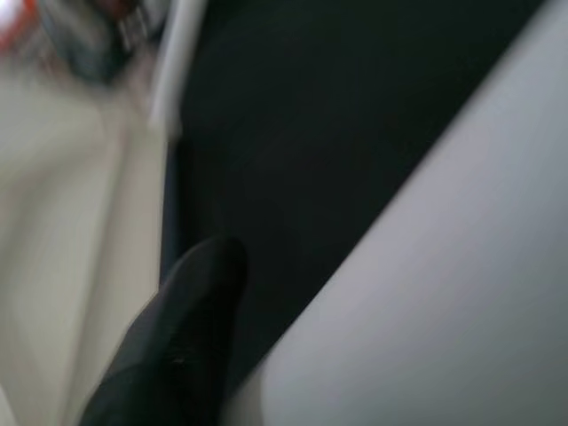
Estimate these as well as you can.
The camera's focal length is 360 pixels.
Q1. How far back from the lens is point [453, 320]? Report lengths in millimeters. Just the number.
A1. 62

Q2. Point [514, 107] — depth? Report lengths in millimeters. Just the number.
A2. 65

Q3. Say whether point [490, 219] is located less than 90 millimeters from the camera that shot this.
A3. yes

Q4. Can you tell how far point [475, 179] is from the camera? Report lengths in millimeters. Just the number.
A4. 64

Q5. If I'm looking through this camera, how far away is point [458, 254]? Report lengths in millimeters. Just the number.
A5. 63

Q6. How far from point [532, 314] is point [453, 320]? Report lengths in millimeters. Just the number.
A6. 12

